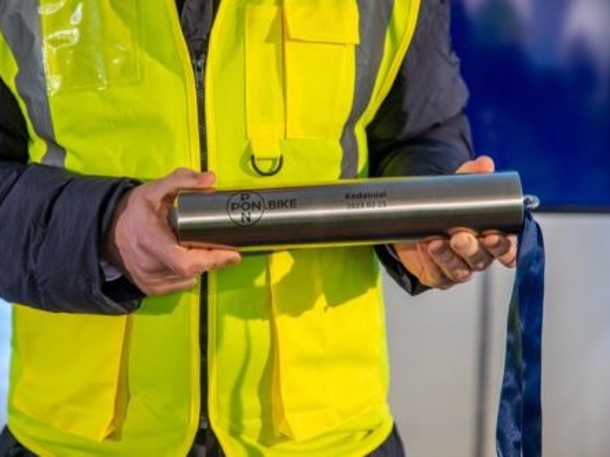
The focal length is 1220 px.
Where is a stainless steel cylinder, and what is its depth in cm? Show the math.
Position in the image: (351, 213)
Opposite edges: (172, 224), (524, 199)
Apparent span = sqrt((524 - 172)^2 + (224 - 199)^2) = 353 px
Actual span: about 29.3 cm
Distance from the camera = focal length * actual span / apparent span = 1220 * 29.3 / 353 = 101.3 cm
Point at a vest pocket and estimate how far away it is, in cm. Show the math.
Position in the image: (326, 339)
Opposite edges: (323, 434), (329, 249)
Apparent span = sqrt((329 - 323)^2 + (434 - 249)^2) = 185 px
Actual span: about 18.2 cm
Distance from the camera = focal length * actual span / apparent span = 1220 * 18.2 / 185 = 120.0 cm
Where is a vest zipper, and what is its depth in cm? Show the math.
Position in the image: (204, 279)
Opposite edges: (201, 51), (206, 432)
Apparent span = sqrt((206 - 201)^2 + (432 - 51)^2) = 381 px
Actual span: about 35.5 cm
Distance from the camera = focal length * actual span / apparent span = 1220 * 35.5 / 381 = 113.7 cm
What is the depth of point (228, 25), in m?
1.142
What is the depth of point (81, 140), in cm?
115.2
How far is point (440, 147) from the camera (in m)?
1.209
